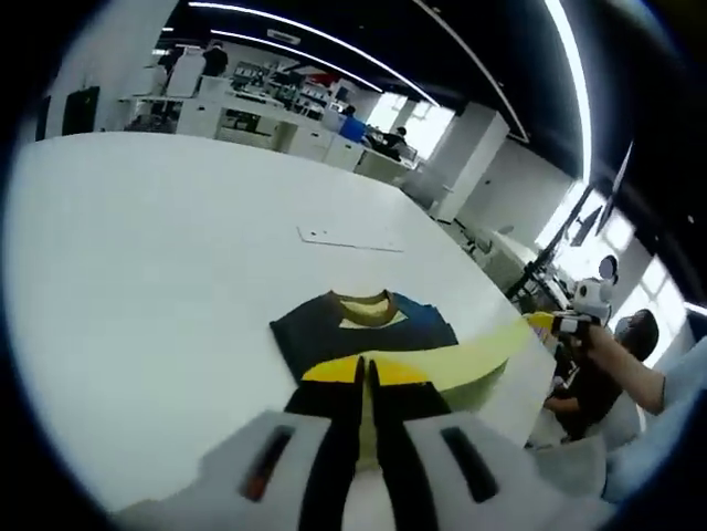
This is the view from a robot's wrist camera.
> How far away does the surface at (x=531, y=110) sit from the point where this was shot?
8.3ft.
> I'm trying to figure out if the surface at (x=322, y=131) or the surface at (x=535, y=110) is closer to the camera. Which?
The surface at (x=322, y=131).
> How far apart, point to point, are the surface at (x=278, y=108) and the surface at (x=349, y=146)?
3.8ft.
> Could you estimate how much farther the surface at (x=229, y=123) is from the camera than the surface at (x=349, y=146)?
3.5ft.
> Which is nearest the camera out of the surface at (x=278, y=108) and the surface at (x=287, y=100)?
The surface at (x=278, y=108).
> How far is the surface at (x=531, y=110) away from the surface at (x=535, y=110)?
0.3ft.
